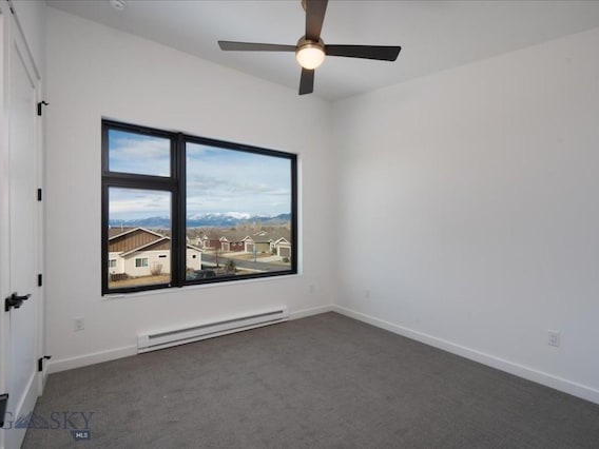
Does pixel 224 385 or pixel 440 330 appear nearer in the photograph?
pixel 224 385

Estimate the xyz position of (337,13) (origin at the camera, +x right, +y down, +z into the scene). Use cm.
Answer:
(31, -173, 254)

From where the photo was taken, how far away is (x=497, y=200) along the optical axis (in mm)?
3005

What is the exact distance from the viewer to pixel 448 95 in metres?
3.37

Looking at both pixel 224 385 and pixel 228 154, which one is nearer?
pixel 224 385

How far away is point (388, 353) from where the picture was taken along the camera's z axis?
3216 millimetres

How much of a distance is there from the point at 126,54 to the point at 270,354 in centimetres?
327

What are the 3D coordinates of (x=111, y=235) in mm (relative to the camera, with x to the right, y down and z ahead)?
(-1862, 110, 3110)

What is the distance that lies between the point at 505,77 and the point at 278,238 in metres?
3.15

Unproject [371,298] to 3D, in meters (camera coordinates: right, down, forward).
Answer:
(0.97, 1.00, 4.16)

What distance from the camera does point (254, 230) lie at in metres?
4.22

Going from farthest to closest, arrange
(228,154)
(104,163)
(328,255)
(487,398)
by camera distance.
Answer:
(328,255) → (228,154) → (104,163) → (487,398)

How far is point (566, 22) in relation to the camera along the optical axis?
8.03 ft

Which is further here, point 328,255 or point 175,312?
point 328,255

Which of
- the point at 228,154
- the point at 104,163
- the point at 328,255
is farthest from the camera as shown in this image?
the point at 328,255

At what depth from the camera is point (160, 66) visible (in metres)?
3.22

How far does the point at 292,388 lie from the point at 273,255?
82.3 inches

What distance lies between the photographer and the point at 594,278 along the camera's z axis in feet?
8.08

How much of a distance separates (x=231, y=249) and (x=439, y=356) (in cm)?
266

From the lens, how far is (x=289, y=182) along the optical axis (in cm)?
452

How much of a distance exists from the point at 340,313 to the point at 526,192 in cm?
279

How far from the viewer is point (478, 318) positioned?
3126 mm

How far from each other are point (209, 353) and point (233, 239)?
55.9 inches
